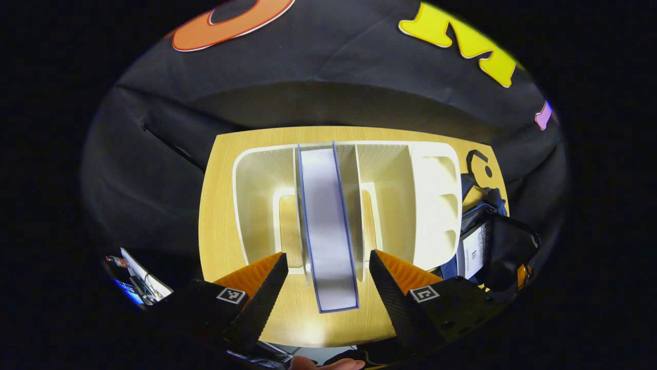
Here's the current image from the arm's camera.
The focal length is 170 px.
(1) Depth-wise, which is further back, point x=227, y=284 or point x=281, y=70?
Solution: Probably point x=281, y=70.
